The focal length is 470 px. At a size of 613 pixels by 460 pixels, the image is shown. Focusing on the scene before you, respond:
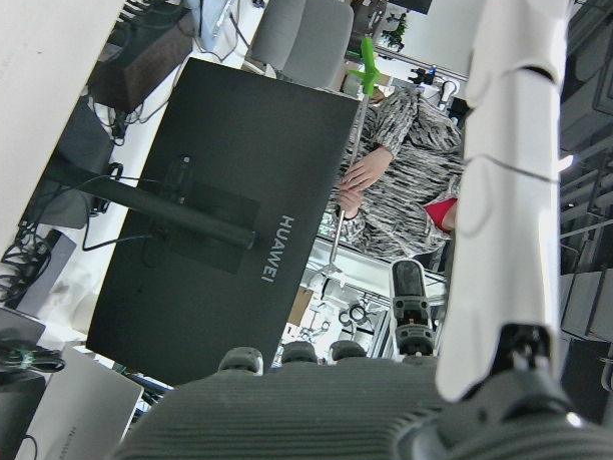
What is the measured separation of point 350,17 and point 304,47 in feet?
0.843

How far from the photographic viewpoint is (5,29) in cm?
46.2

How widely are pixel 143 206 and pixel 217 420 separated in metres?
0.625

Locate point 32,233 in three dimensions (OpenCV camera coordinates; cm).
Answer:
(-41.5, 0.5, 70.5)

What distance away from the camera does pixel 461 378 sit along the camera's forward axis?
3.69 inches

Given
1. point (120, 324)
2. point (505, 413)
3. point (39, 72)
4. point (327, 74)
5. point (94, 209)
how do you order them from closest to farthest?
point (505, 413) → point (39, 72) → point (120, 324) → point (94, 209) → point (327, 74)

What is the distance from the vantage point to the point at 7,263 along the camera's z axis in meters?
0.686

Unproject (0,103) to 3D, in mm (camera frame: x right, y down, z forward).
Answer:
(-320, -132, 487)

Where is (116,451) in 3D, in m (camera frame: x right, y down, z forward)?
(-0.036, 0.042, 0.088)

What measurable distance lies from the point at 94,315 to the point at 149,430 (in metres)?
0.778

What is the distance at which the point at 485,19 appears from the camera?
0.459ft

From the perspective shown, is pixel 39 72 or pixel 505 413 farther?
pixel 39 72

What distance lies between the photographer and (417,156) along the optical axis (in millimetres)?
1554

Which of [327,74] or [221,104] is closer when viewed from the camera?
[221,104]

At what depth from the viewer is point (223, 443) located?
8.7 centimetres

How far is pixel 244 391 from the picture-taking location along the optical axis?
10.0 centimetres

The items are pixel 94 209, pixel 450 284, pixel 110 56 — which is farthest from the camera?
pixel 94 209

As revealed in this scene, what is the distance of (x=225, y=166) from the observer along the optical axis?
0.763 m

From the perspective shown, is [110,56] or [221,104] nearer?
[110,56]

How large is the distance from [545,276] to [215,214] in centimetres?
68.8

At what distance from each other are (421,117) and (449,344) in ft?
5.036

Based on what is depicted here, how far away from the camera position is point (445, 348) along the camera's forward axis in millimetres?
98

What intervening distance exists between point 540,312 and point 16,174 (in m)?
0.597
